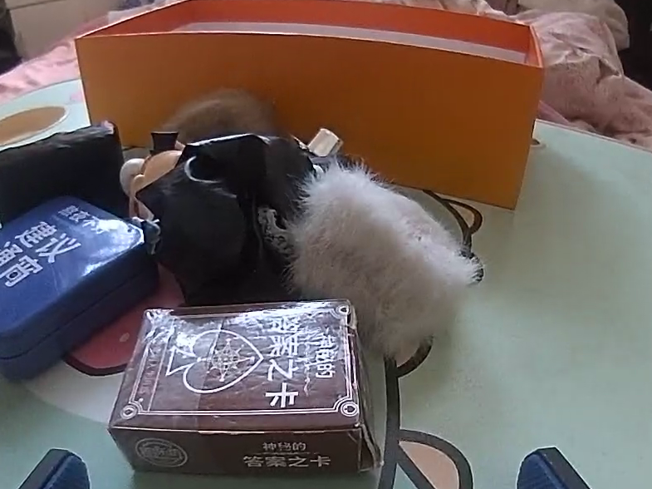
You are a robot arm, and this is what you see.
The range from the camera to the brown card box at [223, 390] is 4.4 inches.
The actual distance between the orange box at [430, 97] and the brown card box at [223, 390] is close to 5.7 inches.
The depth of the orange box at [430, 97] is 7.4 inches.
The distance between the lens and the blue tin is 5.6 inches.
